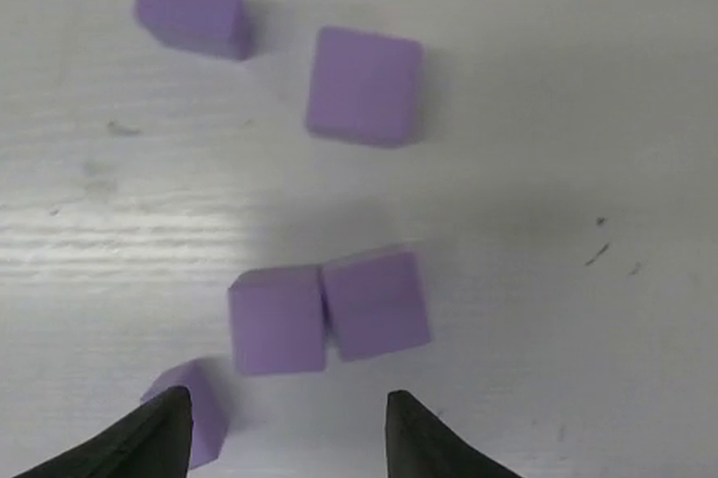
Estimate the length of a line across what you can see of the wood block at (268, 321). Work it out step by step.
Physical size ≈ 2.9 cm
Edge pixels: (232, 325), (324, 317)
Apparent size = √((324 - 232)² + (325 - 317)²) = 92 px
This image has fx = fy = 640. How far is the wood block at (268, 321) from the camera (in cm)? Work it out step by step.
Distance = focal length × physical size / apparent size = 640 × 2.9 / 92 = 20.2 cm
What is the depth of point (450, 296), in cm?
22.9
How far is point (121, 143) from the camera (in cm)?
22.0
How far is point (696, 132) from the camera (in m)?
0.215
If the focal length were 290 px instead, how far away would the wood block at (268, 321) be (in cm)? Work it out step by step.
Distance = focal length × physical size / apparent size = 290 × 2.9 / 92 = 9.1 cm
